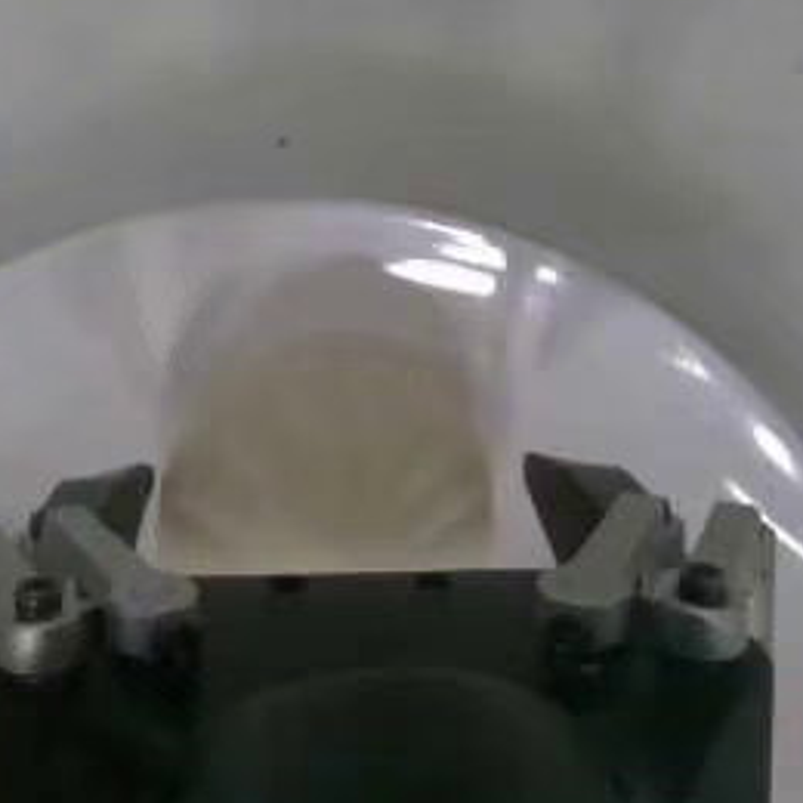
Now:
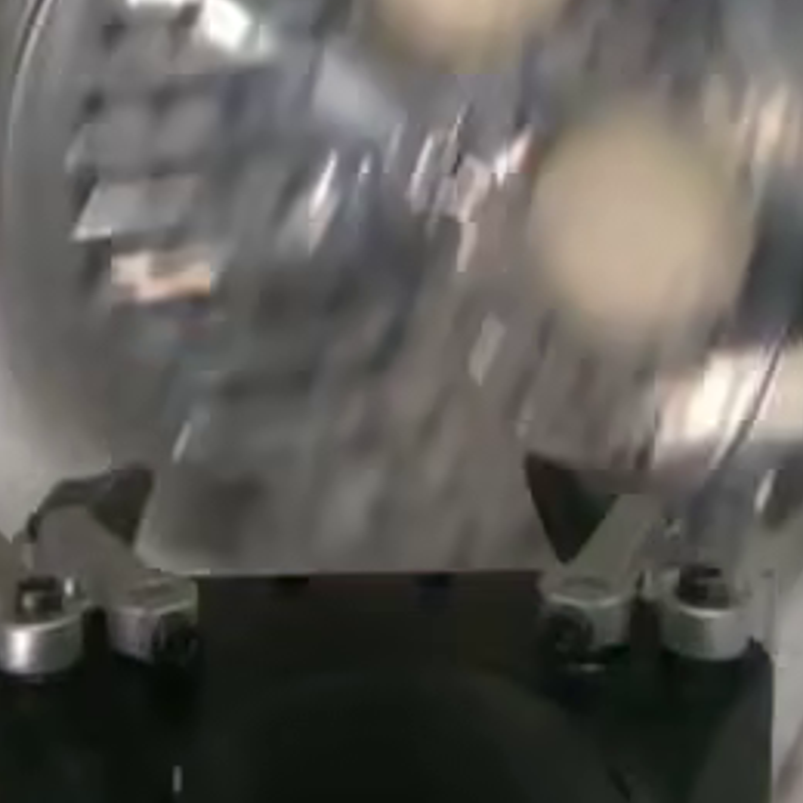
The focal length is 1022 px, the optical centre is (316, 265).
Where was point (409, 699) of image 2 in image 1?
on the gripper
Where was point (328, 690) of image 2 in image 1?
on the gripper
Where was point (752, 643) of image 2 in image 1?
on the gripper
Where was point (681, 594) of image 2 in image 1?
on the gripper
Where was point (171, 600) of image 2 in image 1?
on the gripper
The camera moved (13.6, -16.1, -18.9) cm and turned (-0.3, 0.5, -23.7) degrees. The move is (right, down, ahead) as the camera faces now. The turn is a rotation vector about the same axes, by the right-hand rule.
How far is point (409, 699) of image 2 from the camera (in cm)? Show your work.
Same point in image 1: it moves with the camera, so can't triangulate
Estimated depth ≈ 13.7 cm
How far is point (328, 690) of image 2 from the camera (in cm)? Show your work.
Same point in image 1: it moves with the camera, so can't triangulate
Estimated depth ≈ 14.0 cm
